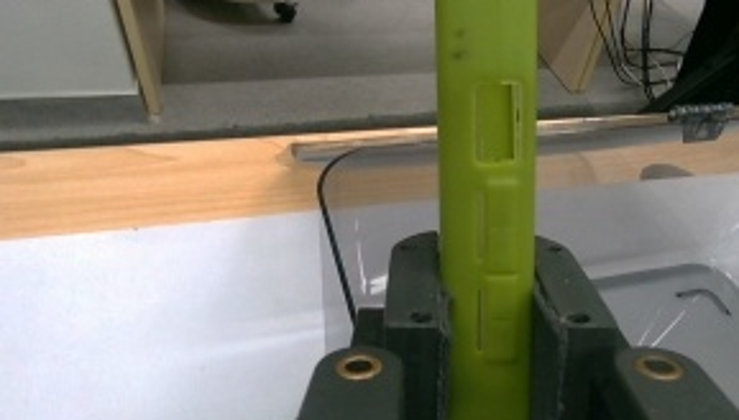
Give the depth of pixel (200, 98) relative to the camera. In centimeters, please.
Roughly 149.1 centimeters.
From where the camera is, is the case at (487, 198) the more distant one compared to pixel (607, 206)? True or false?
False.
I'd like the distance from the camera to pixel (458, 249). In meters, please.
Roughly 0.088 meters.
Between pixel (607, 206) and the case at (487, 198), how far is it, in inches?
Roughly 7.4 inches.
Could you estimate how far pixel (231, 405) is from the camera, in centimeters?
Roughly 22.4 centimeters.
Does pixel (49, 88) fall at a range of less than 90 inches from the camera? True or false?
True.
